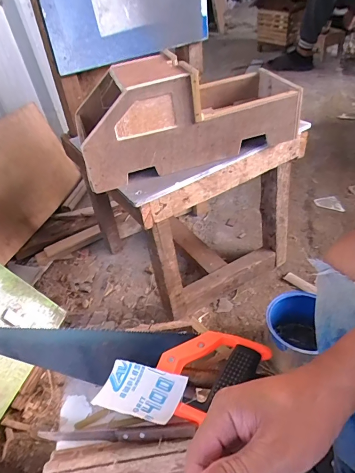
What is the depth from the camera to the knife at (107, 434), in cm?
40.8
